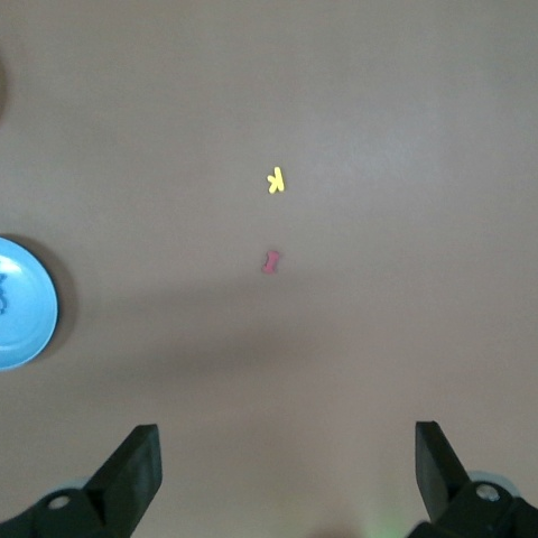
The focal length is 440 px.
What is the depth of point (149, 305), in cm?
65.9
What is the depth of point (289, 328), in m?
0.67
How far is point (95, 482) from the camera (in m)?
0.12
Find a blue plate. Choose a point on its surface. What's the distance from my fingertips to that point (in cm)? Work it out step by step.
Where the fingertips would meet: at (289, 428), depth ≈ 16.4 cm
Blue plate: at (7, 303), depth ≈ 64.1 cm
Ahead = object depth - fingertip depth = 64.1 - 16.4 = 47.7 cm
Right of the fingertips ≈ -45.2 cm
Down from the fingertips ≈ -1.1 cm
Total distance = √(ahead² + right² + down²) = √(47.7² + (-45.2)² + (-1.1)²) = 65.7 cm
